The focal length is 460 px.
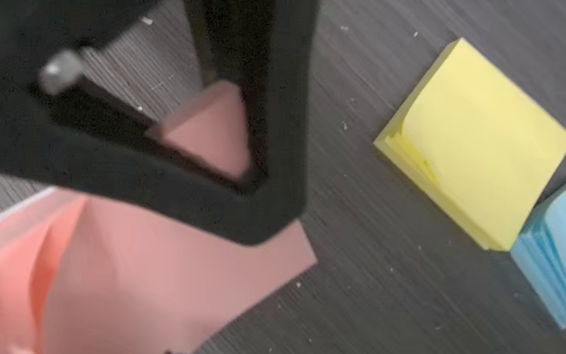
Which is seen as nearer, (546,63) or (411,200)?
(411,200)

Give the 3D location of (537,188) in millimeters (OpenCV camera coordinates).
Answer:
(121, 2, 304)

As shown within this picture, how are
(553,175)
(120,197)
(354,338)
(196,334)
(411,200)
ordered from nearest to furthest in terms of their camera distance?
(120,197), (196,334), (354,338), (411,200), (553,175)

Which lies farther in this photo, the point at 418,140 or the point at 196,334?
the point at 418,140

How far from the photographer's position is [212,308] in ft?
0.356

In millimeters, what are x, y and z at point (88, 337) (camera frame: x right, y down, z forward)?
(-37, 30, 88)

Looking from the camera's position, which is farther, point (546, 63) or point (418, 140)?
point (546, 63)

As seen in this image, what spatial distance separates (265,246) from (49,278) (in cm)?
4.9

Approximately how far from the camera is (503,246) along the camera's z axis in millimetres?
290

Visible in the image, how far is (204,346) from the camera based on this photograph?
235 mm

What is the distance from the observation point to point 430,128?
0.285 meters

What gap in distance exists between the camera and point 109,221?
0.085 meters

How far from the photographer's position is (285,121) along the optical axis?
0.084 metres

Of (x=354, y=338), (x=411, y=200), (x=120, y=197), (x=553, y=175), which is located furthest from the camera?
(x=553, y=175)

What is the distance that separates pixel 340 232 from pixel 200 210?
0.623 ft

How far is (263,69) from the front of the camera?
7.4cm

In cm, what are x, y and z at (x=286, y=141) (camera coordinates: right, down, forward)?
(0.0, -0.6, 8.7)

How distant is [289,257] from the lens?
116 millimetres

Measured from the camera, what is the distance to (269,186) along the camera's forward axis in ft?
0.305

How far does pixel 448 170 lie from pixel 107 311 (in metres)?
0.227

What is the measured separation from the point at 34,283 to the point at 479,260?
0.260 metres

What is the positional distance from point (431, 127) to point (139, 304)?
221mm

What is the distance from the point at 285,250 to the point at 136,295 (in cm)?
3.6
